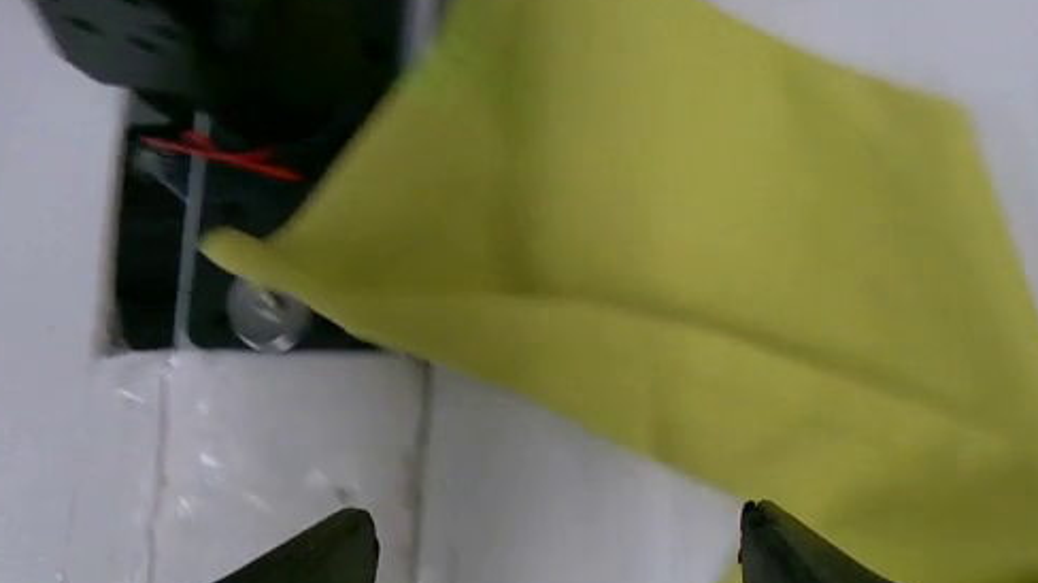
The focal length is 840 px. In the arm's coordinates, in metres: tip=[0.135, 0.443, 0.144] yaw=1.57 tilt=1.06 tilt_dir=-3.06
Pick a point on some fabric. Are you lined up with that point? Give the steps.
Fabric: at (726, 245)
Where the gripper would land, going straight down: (632, 544)
Offset right in the picture ≈ 0.032 m
Offset up in the picture ≈ 0.090 m
Picture right, in the arm's axes = (cos(yaw), sin(yaw)) = (cos(1.57), sin(1.57)) = (0.001, 1.000)
Picture up, in the arm's axes = (-sin(yaw), cos(yaw)) = (-1.000, 0.001)
Move = offset right · picture right + offset up · picture up = 0.032 · (0.001, 1.000) + 0.090 · (-1.000, 0.001) = (-0.090, 0.032) m
Goal = tip + move = (0.135, 0.443) + (-0.090, 0.032) = (0.045, 0.475) m
Distance to move = √((-0.090)² + 0.032²) = 0.096 m
Lined up (within 0.02 m)? 0.096 ≥ 0.02, so no
